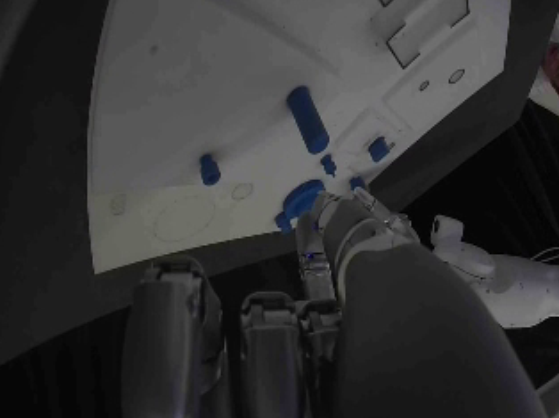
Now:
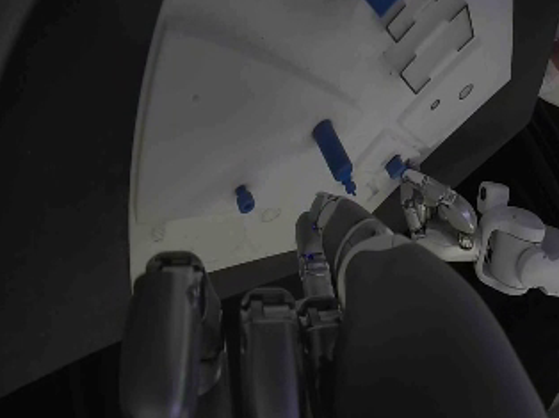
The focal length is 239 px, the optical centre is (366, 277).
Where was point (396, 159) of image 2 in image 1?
[379, 141]
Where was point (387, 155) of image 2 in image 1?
[370, 136]
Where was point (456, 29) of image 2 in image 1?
[450, 2]
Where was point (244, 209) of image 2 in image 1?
[208, 180]
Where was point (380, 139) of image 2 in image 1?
[363, 117]
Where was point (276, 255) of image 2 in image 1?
[249, 237]
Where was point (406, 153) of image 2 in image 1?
[391, 137]
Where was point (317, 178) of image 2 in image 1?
[293, 154]
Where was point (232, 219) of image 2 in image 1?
[198, 193]
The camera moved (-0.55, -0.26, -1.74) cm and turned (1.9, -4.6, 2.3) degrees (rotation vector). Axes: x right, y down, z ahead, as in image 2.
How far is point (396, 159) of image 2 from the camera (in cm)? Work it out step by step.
Match in image 1: (379, 141)
Lens distortion: too large to triangulate
Depth by eye ≈ 30.0 cm
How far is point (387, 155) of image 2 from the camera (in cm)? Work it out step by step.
Match in image 1: (370, 136)
Lens distortion: too large to triangulate
Depth by eye ≈ 28.9 cm
